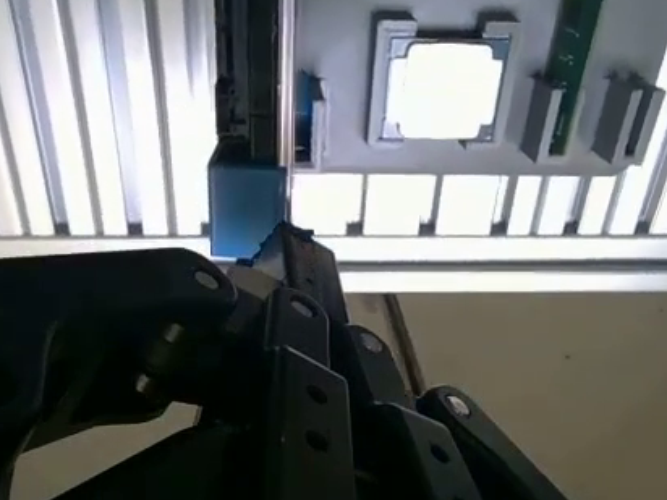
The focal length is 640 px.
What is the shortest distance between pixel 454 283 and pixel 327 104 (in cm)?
13.2

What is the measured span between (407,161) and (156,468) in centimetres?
26.8

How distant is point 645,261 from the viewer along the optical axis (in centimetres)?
38.6

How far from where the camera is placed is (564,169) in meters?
0.338

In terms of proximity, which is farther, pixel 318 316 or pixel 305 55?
pixel 305 55

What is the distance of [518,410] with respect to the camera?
4.398 feet

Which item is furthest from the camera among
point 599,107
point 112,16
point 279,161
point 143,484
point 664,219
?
point 664,219

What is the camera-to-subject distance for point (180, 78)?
0.996 feet

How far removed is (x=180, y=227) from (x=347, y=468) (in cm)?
27.7

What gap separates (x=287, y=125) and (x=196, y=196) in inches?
7.15

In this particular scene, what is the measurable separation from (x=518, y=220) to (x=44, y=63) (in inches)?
9.98

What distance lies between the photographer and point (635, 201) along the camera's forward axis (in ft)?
1.168

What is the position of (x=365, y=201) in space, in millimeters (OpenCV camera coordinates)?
(16, -25, 345)

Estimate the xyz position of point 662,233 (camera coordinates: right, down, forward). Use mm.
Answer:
(181, -8, 372)

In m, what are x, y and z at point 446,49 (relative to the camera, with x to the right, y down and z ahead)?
(0.049, -0.088, 0.292)

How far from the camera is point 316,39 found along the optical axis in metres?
0.295

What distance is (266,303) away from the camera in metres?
0.120

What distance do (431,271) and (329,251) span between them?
21.6 cm

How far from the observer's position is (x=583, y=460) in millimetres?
1164

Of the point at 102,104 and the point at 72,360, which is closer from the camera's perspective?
the point at 72,360

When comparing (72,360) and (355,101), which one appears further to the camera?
(355,101)

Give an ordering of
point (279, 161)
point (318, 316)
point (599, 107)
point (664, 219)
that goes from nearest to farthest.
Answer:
point (318, 316) < point (279, 161) < point (599, 107) < point (664, 219)

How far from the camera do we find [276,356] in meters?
0.098
